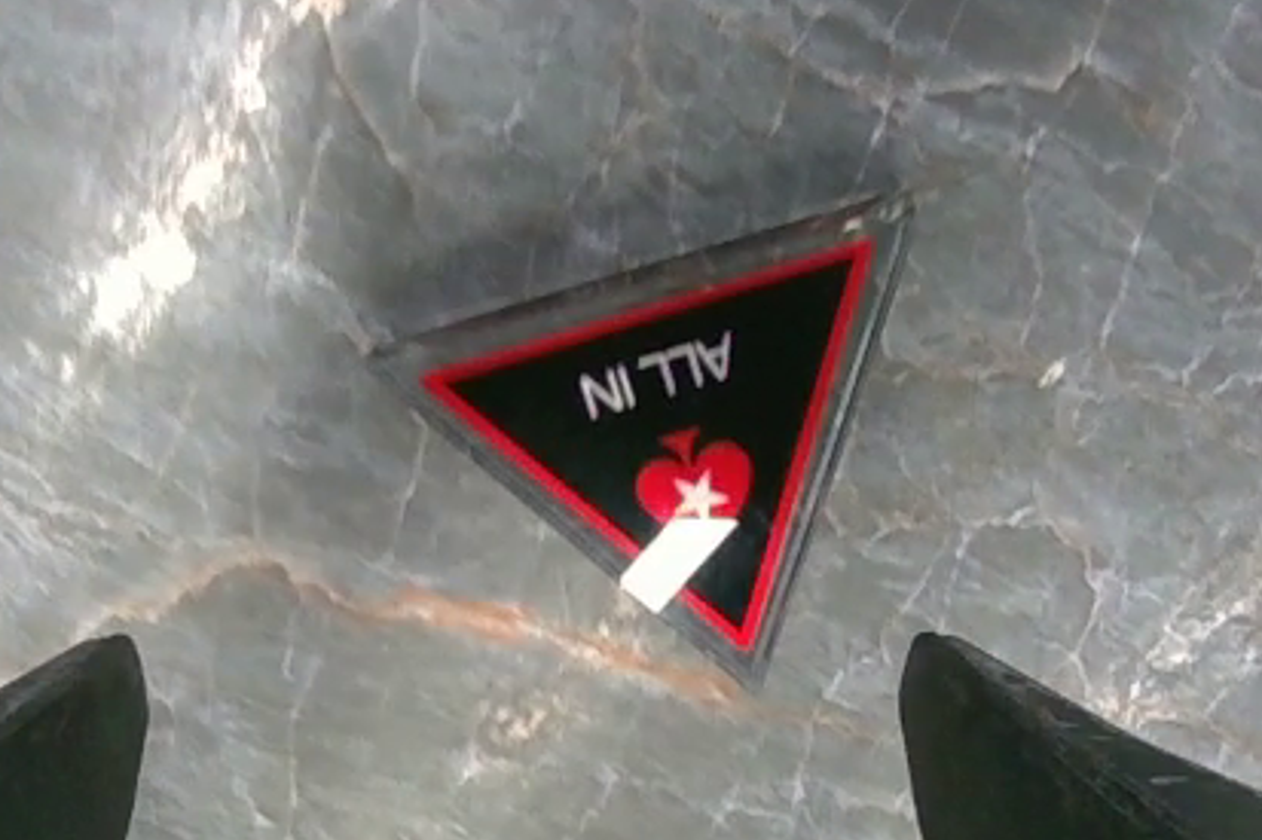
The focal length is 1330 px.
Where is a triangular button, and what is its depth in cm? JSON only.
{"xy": [646, 395], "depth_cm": 16.7}
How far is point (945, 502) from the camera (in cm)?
18.0
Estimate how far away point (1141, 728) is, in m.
0.194
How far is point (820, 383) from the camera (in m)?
0.167
